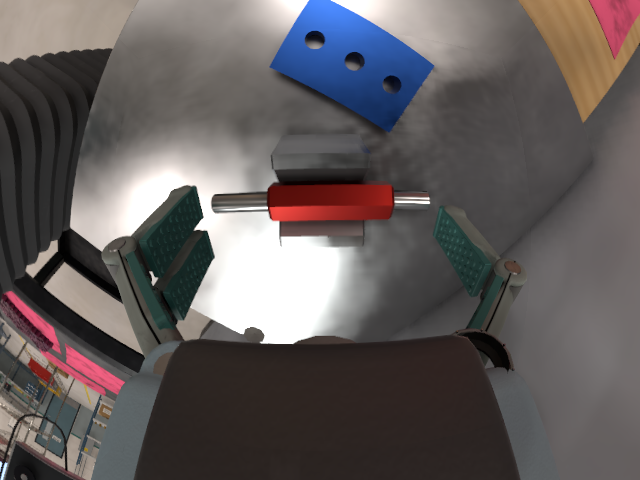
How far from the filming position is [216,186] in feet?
0.530

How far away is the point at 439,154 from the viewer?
14.9cm

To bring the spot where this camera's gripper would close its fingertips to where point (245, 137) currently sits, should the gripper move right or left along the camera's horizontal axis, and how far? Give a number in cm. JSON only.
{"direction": "left", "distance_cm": 4.4}

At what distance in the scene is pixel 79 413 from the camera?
4758mm

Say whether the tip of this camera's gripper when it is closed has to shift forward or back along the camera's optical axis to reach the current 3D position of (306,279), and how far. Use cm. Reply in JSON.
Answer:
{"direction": "forward", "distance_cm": 7.4}

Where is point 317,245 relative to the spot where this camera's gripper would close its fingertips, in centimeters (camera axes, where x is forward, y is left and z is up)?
(0.6, 0.2, -1.3)

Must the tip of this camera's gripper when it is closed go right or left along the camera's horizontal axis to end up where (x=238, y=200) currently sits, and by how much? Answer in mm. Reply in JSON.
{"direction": "left", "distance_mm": 40}

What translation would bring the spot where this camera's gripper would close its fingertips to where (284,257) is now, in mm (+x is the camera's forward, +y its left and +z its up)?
(62, 26, -22)

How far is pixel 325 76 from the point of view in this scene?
4.48 inches

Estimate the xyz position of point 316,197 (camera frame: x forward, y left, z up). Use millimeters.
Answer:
(122, 2, 19)

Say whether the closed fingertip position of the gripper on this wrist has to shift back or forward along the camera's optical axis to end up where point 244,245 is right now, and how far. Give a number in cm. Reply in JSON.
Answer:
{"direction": "forward", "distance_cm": 5.6}

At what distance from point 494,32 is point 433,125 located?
0.251 feet

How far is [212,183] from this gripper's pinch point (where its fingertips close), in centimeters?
7.9

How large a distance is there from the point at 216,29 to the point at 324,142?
0.090 m

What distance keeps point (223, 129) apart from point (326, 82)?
6.6 cm

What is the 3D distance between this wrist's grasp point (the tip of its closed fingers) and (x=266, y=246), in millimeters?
70

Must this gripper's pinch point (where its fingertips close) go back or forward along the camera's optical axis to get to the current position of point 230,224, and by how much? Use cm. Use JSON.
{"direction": "forward", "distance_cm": 4.5}

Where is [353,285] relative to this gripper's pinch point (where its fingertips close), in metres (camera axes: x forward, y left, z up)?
(0.078, -0.026, -0.046)

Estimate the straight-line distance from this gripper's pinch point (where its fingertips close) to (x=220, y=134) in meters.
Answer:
0.080

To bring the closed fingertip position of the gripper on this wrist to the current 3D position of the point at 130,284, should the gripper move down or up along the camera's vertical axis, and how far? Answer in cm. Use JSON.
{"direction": "down", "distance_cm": 2.2}
